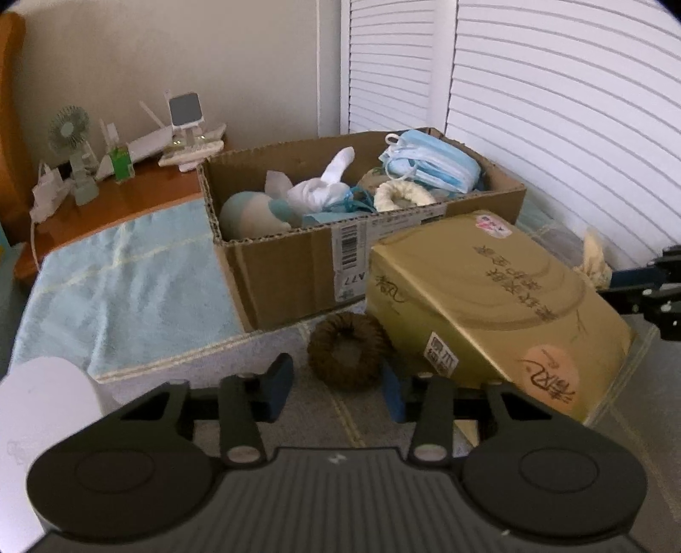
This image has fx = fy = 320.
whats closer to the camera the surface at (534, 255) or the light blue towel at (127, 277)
I'd say the surface at (534, 255).
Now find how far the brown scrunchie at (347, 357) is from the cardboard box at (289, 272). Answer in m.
Around 0.055 m, point to point.
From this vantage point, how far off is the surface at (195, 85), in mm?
I'd estimate 633 mm.
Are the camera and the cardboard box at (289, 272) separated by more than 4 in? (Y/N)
Y
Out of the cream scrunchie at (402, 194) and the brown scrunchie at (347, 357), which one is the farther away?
That would be the cream scrunchie.
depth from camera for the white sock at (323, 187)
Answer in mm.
226 mm or so.
